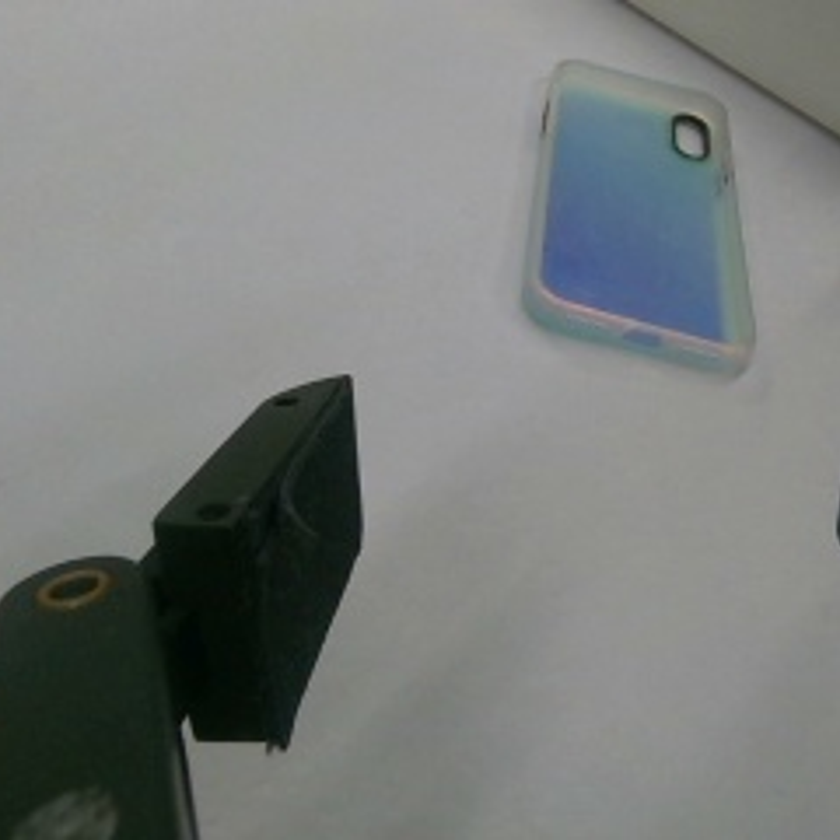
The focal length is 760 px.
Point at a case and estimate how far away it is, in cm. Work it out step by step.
Position in the image: (638, 215)
Edges: (538, 204), (740, 227)
Apparent span = sqrt((740 - 538)^2 + (227 - 204)^2) = 203 px
Real span: about 7.7 cm
Distance from the camera = focal length * real span / apparent span = 760 * 7.7 / 203 = 28.8 cm
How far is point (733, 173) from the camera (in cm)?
30.6
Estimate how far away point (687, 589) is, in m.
0.189
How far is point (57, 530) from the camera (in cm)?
16.0
